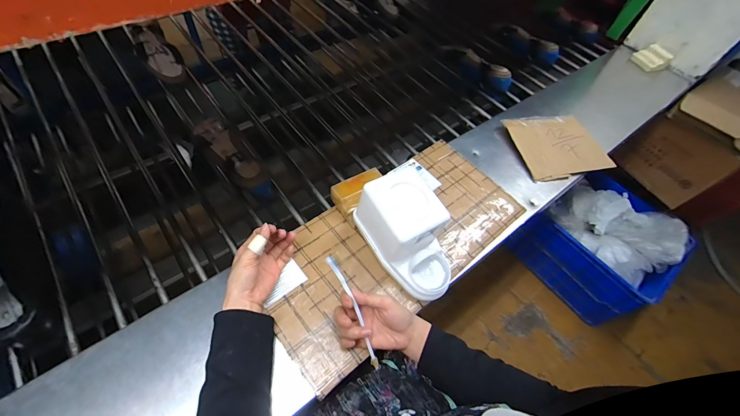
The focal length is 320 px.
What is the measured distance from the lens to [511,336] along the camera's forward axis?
131.5 cm

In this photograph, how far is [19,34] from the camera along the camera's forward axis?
0.212 m

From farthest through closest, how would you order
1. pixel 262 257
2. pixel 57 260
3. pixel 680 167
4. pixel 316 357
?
pixel 680 167 → pixel 57 260 → pixel 262 257 → pixel 316 357

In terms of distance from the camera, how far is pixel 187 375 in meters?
0.436

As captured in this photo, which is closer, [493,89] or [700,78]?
[493,89]

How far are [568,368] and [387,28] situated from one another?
4.665ft

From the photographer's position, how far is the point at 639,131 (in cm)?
122.0

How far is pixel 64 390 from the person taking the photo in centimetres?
41.4

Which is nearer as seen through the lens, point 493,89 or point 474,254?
point 474,254

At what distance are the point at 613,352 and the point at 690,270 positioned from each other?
0.656 metres

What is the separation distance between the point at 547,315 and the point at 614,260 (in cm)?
35.4

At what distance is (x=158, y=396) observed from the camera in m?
0.420

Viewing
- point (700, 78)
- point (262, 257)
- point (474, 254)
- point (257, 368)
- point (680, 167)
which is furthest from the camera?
point (680, 167)

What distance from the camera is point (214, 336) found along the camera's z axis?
0.424 m

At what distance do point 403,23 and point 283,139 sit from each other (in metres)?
0.581

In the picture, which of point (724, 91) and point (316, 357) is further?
point (724, 91)

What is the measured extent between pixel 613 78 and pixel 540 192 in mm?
781

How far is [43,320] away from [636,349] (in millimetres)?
1828

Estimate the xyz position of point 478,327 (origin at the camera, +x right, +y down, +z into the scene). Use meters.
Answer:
(0.442, 0.488, 1.320)

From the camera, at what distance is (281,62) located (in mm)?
996

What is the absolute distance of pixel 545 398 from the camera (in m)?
0.422

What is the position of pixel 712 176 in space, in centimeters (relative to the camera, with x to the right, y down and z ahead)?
(118.0, -10.7, 111.6)

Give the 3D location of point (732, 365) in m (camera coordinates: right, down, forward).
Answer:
(1.601, 0.694, 1.430)
